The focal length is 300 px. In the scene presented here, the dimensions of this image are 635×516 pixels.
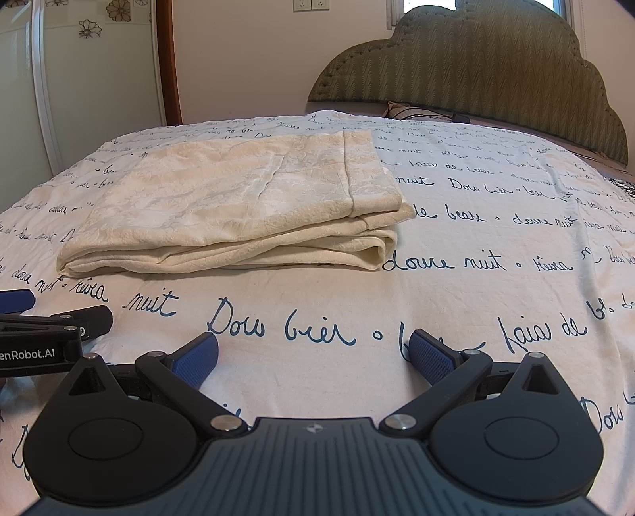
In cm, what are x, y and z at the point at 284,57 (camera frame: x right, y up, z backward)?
(-15.5, 103.3, -119.7)

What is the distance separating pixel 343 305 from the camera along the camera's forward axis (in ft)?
0.54

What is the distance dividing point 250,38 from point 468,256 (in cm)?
154.4

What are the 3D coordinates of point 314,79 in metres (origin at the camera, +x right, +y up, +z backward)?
(-0.008, 0.924, -1.252)

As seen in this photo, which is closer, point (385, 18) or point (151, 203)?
point (151, 203)

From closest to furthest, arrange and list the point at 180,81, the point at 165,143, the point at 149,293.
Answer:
the point at 149,293, the point at 165,143, the point at 180,81

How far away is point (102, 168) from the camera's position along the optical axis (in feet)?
1.31

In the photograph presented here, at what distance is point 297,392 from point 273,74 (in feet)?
5.05

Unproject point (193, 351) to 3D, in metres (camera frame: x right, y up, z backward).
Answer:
(-0.045, -0.031, -0.100)

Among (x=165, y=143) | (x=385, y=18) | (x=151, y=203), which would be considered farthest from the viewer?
(x=385, y=18)

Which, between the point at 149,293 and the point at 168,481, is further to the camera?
the point at 149,293

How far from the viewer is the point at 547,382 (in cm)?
6.2

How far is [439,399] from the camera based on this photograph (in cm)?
6.3

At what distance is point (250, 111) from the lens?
138.8cm

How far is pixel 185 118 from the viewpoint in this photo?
4.676 feet

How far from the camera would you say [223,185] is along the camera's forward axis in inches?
9.80

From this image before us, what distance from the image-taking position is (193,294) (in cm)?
17.2

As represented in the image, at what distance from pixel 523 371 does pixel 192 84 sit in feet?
5.80

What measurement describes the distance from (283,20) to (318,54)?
262 millimetres

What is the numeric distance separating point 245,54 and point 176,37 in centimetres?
44.1

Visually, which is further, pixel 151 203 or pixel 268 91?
pixel 268 91

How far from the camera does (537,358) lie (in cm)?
7.2

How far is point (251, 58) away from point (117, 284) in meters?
1.50
